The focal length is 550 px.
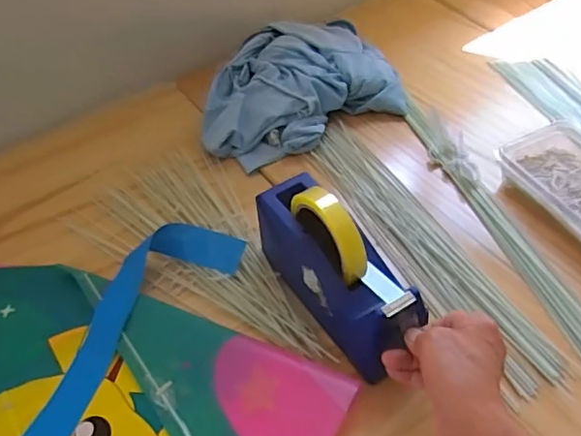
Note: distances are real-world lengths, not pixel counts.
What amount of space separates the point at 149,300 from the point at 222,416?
0.494 ft

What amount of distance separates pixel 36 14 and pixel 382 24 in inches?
21.57

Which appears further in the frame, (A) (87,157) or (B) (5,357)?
(A) (87,157)

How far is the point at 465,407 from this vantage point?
0.360 m

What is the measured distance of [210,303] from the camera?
23.51 inches

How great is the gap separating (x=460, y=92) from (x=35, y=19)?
64.7 centimetres

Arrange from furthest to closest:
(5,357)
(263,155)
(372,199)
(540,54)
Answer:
1. (540,54)
2. (263,155)
3. (372,199)
4. (5,357)

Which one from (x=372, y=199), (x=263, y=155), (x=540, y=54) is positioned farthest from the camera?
(x=540, y=54)

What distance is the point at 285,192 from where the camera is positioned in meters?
0.568

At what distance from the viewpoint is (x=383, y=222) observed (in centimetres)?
64.4

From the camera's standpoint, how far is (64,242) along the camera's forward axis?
0.681 m

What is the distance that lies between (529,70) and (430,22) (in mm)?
206

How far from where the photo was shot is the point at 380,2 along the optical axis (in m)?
0.983

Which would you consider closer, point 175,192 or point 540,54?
point 175,192

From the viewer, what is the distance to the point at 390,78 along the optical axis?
0.784 m

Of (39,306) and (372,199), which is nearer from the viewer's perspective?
(39,306)

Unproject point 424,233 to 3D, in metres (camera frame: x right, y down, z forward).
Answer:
(0.151, 0.017, 0.622)

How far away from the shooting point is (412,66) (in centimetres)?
86.5

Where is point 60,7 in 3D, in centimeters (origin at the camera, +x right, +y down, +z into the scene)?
(-35.3, -32.3, 85.8)

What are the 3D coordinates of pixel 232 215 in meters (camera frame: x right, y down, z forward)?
(-0.070, -0.003, 0.674)

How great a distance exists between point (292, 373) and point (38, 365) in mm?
259

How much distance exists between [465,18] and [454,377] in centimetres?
75.8

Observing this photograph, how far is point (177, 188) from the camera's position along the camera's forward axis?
0.711m
